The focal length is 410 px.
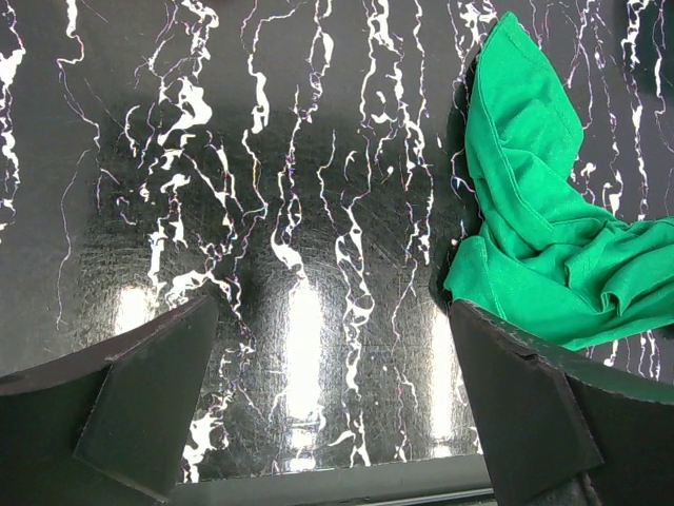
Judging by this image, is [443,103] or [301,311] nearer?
[301,311]

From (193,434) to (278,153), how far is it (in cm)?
23.1

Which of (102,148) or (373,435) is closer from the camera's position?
(102,148)

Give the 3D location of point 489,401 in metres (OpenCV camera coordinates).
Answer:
(0.042, 0.041, 0.115)

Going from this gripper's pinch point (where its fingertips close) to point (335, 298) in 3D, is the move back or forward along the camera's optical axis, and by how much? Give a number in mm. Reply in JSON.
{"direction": "forward", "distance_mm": 198}

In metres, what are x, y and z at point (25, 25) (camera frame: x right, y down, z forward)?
(-0.226, -0.167, 0.294)

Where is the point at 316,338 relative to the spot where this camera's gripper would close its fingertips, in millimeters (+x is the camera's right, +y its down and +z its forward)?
(-16, 48, 191)

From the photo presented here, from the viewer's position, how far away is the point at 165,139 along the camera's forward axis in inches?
12.47

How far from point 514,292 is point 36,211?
38.7 centimetres

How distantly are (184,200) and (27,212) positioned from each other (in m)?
0.10

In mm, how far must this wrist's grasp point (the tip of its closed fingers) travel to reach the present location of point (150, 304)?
209

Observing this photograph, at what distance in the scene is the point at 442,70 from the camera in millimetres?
395

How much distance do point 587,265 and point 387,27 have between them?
29.3 centimetres

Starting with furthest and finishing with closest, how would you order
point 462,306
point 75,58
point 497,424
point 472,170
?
point 472,170 → point 75,58 → point 462,306 → point 497,424

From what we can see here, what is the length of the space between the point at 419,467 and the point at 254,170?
0.29m

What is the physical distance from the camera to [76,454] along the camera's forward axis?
0.07m

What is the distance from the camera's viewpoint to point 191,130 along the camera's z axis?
32.3 centimetres

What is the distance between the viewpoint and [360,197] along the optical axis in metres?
0.36

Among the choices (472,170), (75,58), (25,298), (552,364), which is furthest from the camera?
(472,170)

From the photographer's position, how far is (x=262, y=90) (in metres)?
0.34

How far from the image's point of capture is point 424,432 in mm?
363

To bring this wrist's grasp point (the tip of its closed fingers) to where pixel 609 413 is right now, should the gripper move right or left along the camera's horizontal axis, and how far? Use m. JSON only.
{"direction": "right", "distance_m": 0.046}

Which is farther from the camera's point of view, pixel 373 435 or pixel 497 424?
pixel 373 435

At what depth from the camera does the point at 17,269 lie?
282 millimetres

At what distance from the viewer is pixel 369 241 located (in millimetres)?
360

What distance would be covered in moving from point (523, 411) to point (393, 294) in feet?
0.88

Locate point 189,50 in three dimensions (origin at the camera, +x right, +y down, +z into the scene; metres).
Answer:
(-0.120, -0.166, 0.327)
